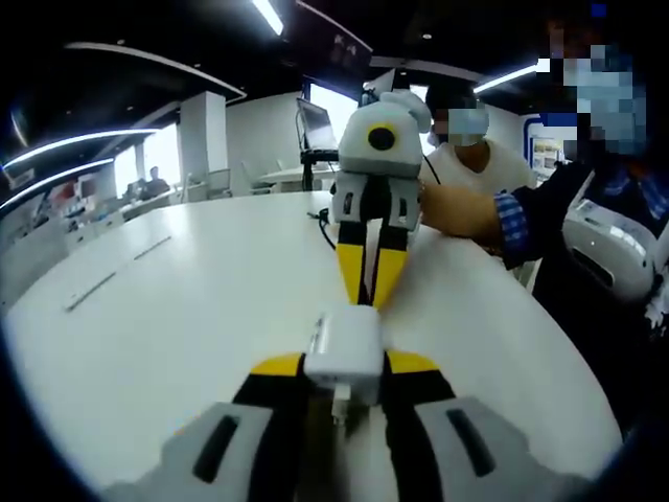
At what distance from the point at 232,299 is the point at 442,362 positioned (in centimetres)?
18.3

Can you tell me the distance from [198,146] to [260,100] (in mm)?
2072

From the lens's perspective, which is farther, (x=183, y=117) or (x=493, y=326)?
(x=183, y=117)

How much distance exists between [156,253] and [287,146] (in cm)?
511.9

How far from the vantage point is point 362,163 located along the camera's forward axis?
191mm

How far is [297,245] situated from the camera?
30.8cm

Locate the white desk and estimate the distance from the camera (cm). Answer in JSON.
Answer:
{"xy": [178, 303], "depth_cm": 17.5}

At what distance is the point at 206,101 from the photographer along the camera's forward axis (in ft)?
10.163

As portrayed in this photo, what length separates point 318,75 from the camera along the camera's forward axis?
747 mm

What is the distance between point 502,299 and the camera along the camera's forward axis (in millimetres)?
165

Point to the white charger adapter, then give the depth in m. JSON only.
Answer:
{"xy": [343, 351], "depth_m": 0.088}

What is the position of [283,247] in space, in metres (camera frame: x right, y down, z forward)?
(-0.079, -0.004, 0.303)

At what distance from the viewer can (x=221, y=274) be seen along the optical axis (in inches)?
9.16

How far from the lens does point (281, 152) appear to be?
4749mm

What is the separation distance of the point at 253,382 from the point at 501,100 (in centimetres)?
605.7

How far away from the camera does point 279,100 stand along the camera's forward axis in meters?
4.344

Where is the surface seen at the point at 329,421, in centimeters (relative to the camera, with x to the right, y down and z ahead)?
(-0.5, 8.7, 8.7)

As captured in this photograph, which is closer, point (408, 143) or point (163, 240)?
point (408, 143)

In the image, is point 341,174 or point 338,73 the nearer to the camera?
point 341,174
